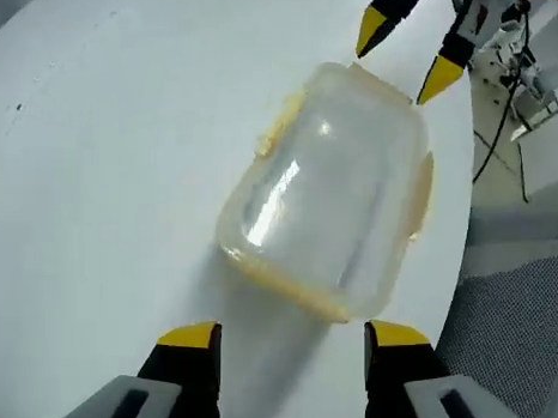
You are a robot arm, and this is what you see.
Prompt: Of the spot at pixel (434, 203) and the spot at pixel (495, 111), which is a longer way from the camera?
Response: The spot at pixel (495, 111)

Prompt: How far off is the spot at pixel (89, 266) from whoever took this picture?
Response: 6.5 inches

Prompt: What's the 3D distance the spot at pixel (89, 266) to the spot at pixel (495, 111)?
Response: 126.5 inches

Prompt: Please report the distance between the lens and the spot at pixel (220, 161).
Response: 8.4 inches

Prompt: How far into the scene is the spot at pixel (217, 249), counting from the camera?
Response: 7.6 inches

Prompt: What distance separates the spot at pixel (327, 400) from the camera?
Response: 6.7 inches

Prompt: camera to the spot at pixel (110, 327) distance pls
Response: 6.1 inches

